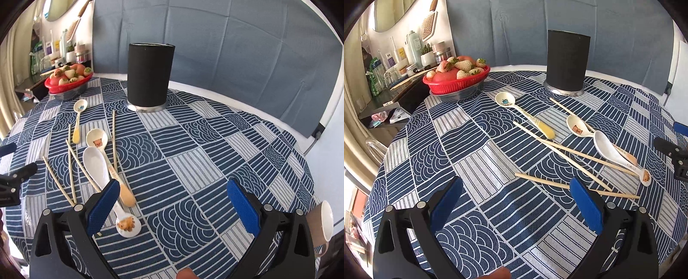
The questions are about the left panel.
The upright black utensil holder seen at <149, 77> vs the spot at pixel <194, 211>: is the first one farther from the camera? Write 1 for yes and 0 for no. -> 1
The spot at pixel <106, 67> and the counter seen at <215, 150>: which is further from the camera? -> spot at pixel <106, 67>
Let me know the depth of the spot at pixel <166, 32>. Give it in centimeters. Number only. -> 34.8
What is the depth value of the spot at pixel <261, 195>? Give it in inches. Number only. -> 7.5
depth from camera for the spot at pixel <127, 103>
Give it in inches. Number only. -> 12.6
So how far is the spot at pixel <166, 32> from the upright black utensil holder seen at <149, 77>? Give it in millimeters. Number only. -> 268
